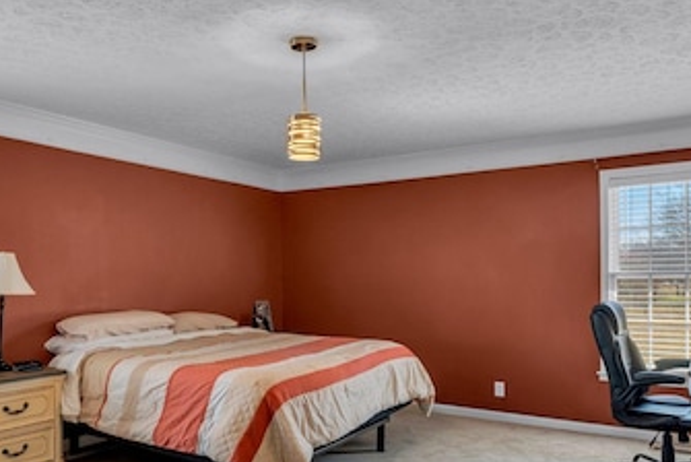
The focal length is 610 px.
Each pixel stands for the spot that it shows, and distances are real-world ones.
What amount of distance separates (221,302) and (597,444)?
137 inches

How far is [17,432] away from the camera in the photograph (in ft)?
11.3

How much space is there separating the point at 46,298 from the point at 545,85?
3.67 m

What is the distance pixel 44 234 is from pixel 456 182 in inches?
137

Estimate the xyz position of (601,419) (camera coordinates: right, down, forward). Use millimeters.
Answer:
(2033, 1519, 4889)

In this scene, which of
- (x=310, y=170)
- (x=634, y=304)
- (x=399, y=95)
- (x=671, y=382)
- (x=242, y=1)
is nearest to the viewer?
(x=242, y=1)

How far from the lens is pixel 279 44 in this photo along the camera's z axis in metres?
3.15

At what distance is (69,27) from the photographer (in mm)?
2904

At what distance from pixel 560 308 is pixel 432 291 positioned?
1.15m

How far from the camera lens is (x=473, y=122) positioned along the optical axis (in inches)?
188

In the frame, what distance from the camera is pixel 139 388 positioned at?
11.6ft

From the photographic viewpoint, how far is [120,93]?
3937 mm

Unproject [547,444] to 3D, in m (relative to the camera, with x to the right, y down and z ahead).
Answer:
(1.51, 1.62, 4.57)

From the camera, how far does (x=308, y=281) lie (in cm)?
648

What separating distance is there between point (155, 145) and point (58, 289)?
1.50m

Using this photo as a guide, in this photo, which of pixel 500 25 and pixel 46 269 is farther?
pixel 46 269

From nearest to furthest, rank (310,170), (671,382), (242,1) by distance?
(242,1) < (671,382) < (310,170)

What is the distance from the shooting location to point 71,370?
3.87 meters

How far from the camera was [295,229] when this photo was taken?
660 centimetres

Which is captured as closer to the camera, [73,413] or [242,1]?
[242,1]

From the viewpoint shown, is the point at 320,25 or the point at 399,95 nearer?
the point at 320,25

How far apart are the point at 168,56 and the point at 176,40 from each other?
245mm

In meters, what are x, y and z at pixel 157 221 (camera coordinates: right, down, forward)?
(-1.62, -0.07, 5.22)
